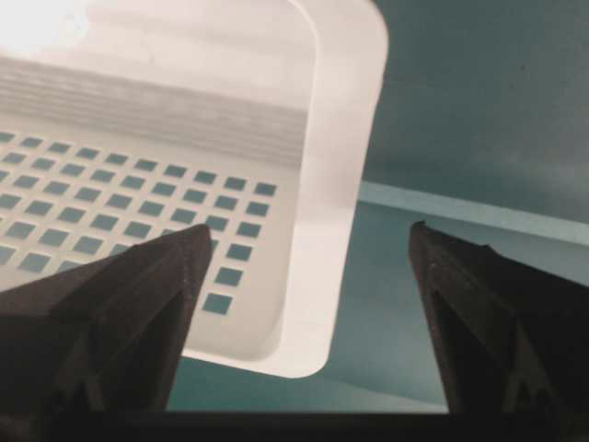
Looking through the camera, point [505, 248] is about 314 mm away.
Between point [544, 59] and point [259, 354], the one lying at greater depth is point [544, 59].
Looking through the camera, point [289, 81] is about 277 mm away.
